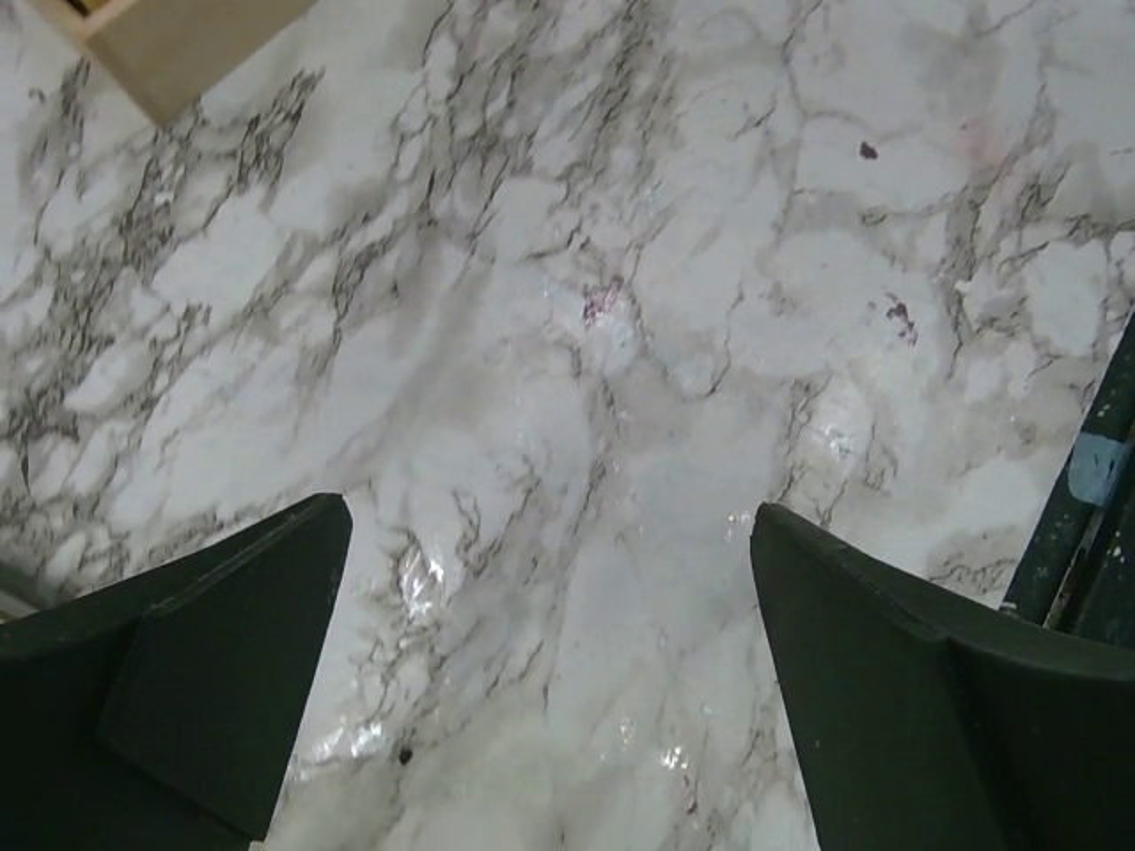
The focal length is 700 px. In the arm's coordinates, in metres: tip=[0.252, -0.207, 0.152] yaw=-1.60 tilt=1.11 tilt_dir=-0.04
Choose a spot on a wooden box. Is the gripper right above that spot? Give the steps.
Wooden box: at (167, 48)
Spot straight below the gripper: (548, 559)
Gap right in the image ≈ -0.158 m
Gap up in the image ≈ 0.206 m
Image right, in the arm's axes = (cos(yaw), sin(yaw)) = (cos(-1.60), sin(-1.60)) = (-0.029, -1.000)
Image up, in the arm's axes = (-sin(yaw), cos(yaw)) = (1.000, -0.029)
Move = gap right · image right + gap up · image up = -0.158 · (-0.029, -1.000) + 0.206 · (1.000, -0.029) = (0.211, 0.152) m
Goal = tip + move = (0.252, -0.207) + (0.211, 0.152) = (0.463, -0.055) m
Length of the move = √(0.211² + 0.152²) = 0.260 m
Lined up (within 0.02 m)? 0.260 ≥ 0.02, so no
